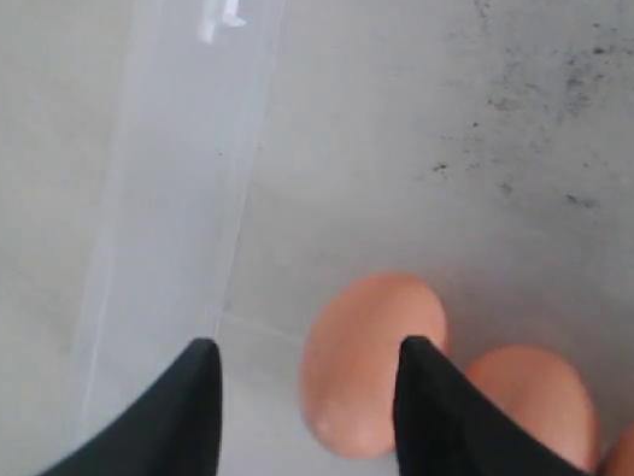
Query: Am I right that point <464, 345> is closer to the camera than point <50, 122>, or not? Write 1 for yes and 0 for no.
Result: 1
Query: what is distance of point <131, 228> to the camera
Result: I'd say 24.9 cm.
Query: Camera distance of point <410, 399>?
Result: Point <410, 399> sits about 10.1 cm away.
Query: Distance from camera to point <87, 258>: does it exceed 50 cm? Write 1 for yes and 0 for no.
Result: 0
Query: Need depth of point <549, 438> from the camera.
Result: Somewhere near 14.7 cm.
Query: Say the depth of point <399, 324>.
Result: Roughly 16.3 cm from the viewpoint.
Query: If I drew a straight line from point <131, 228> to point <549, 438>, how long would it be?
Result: They're about 17.6 cm apart.
